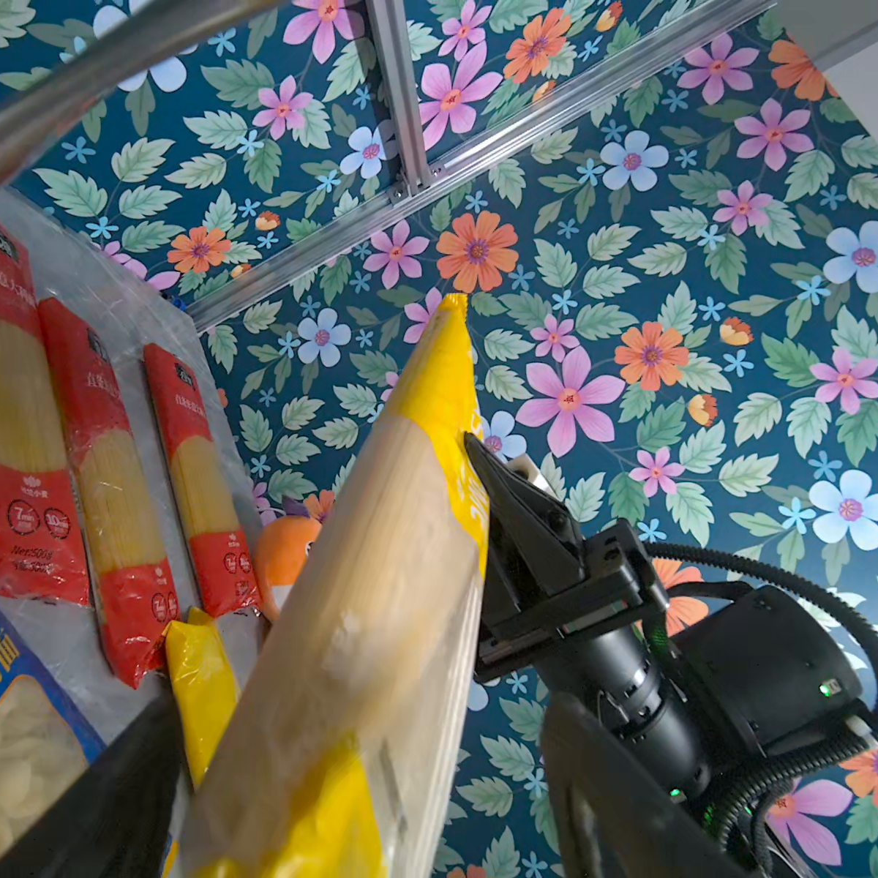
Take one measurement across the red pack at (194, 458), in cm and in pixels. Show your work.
Physical span ≈ 27.8 cm
Edges: (167, 353), (234, 610)
Apparent span = √((234 − 167)² + (610 − 353)²) = 266 px
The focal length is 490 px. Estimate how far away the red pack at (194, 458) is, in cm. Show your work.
Depth = focal length × physical span / apparent span = 490 × 27.8 / 266 = 51.2 cm
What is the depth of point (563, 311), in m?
0.694
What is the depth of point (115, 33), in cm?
9.7
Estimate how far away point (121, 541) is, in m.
0.369
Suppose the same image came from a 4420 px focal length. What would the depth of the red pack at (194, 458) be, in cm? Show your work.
Depth = focal length × physical span / apparent span = 4420 × 27.8 / 266 = 461.9 cm
